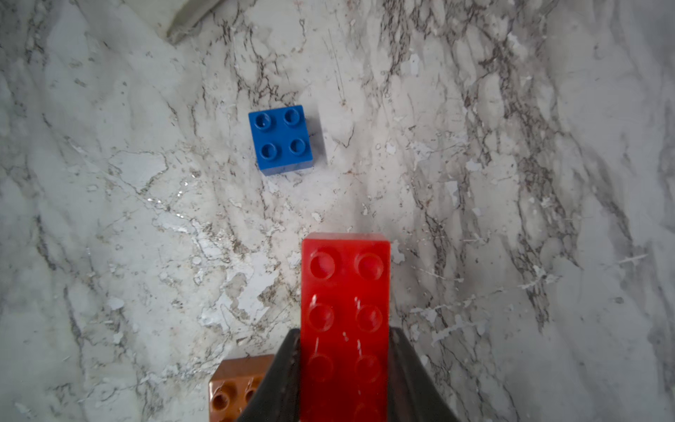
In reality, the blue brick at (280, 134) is 31 millimeters wide.
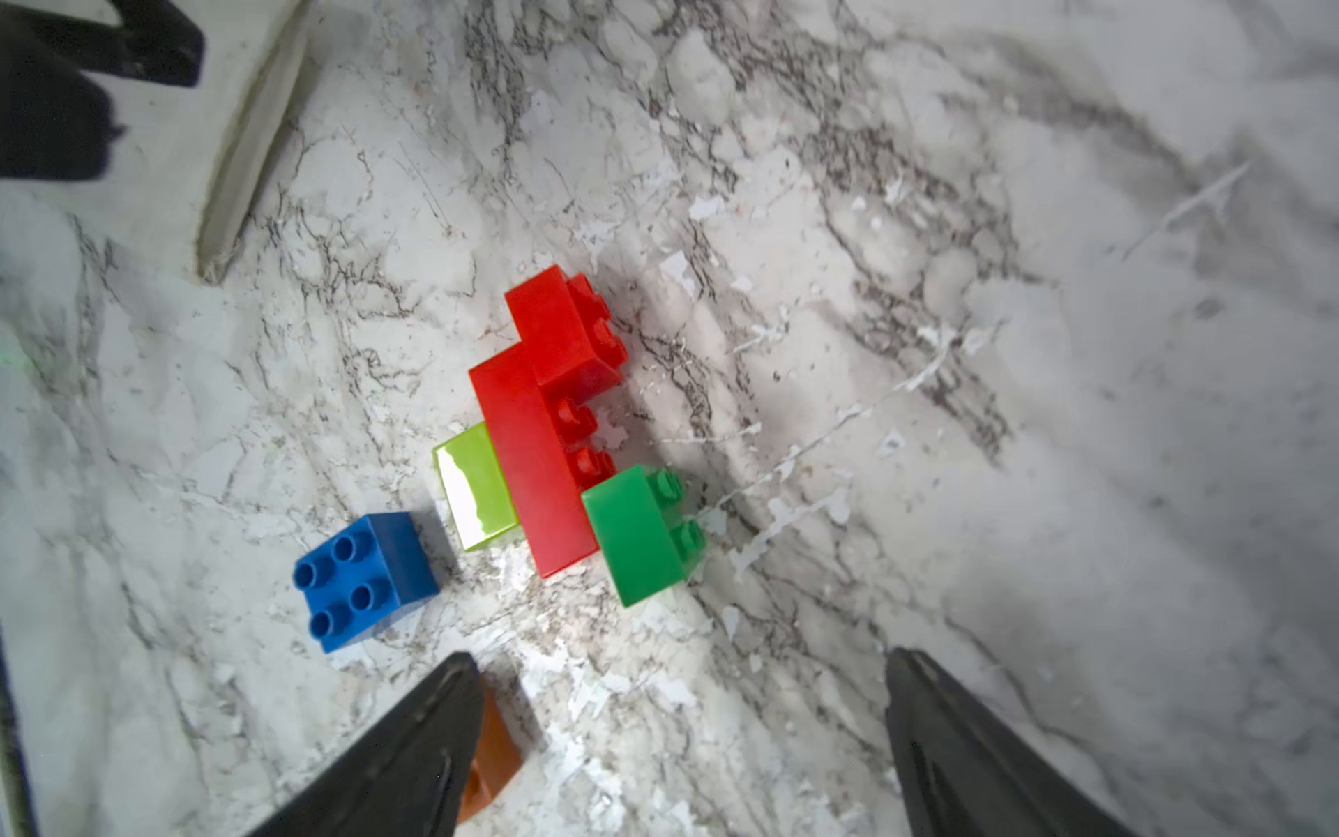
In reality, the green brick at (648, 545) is 23 millimeters wide.
